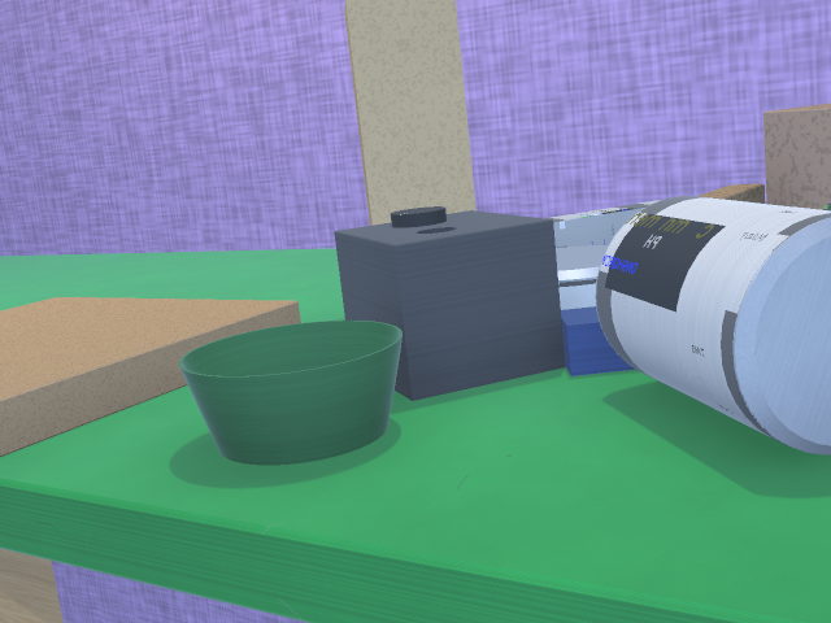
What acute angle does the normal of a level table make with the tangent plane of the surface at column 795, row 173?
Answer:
Approximately 0 degrees.
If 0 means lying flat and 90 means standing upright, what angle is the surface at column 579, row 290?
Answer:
Approximately 90 degrees.
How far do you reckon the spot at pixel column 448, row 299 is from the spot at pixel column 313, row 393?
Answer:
Approximately 9.3 cm.
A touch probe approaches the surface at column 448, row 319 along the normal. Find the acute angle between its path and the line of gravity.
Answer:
Approximately 90 degrees.
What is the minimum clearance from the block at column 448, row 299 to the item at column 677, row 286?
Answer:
Approximately 4.1 cm.
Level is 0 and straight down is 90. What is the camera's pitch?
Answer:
Approximately 11 degrees.
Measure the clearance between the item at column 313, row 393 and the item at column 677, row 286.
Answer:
Approximately 7.7 cm.
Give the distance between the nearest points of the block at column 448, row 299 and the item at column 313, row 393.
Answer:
Approximately 1.0 cm.
